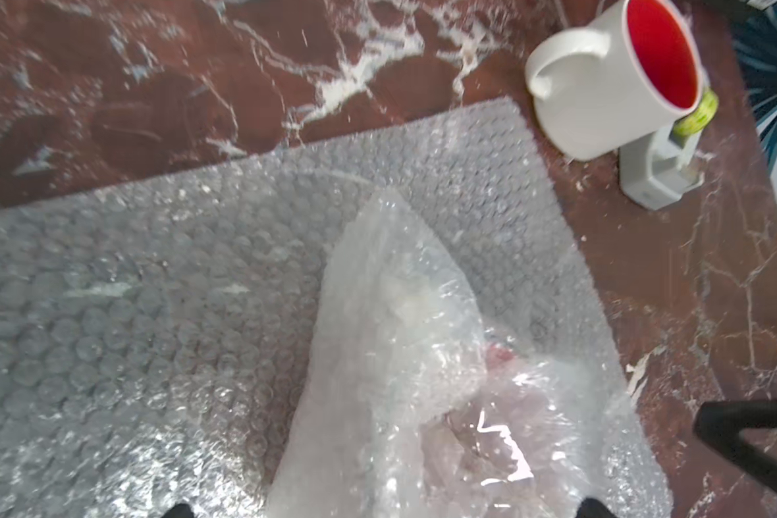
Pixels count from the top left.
**What is the camera-relative position of the white mug, in mm, with the axes x right, y down, z forward?**
147, -117, 285

